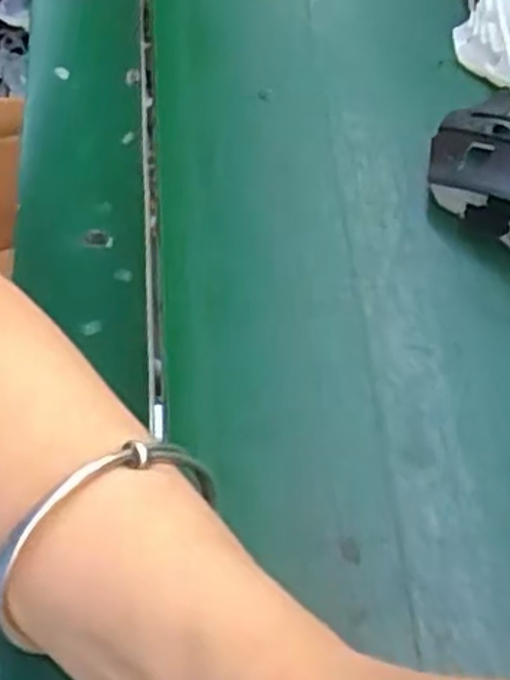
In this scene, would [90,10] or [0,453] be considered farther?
[90,10]

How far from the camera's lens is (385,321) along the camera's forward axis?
0.986ft

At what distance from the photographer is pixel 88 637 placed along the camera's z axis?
212mm

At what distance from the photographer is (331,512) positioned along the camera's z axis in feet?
0.905

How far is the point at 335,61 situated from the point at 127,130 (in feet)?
0.301

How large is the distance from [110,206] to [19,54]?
0.624 m

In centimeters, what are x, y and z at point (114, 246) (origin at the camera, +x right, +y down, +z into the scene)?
(-5.2, -3.5, 32.1)

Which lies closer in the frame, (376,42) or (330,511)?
(330,511)

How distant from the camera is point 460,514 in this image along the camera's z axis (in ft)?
0.884

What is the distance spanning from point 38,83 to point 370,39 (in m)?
0.143

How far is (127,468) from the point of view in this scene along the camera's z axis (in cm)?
22.4

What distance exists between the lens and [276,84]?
351mm

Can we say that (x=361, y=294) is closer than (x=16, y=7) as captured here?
Yes

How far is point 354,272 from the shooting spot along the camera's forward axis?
1.013 feet

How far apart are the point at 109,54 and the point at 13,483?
0.680 feet

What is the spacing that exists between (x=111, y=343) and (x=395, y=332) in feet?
0.325

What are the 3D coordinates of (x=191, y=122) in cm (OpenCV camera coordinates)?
(-2.6, -9.0, 35.0)

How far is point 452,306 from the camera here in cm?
30.1

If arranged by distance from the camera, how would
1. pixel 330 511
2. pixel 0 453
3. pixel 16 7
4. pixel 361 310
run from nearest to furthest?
pixel 0 453
pixel 330 511
pixel 361 310
pixel 16 7

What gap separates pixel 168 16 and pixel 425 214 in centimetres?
15.4

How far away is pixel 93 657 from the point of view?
0.213 m

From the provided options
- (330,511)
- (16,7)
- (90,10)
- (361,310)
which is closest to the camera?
(330,511)

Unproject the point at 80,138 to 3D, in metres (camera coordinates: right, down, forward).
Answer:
(-0.071, -0.082, 0.345)
